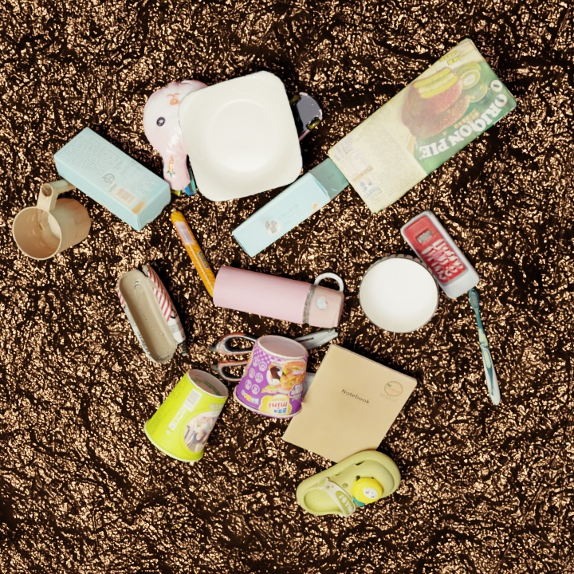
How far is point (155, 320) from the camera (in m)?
1.16
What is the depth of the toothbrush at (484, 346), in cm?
111.1
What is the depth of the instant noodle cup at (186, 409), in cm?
121.6
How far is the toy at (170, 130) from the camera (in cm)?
110.2
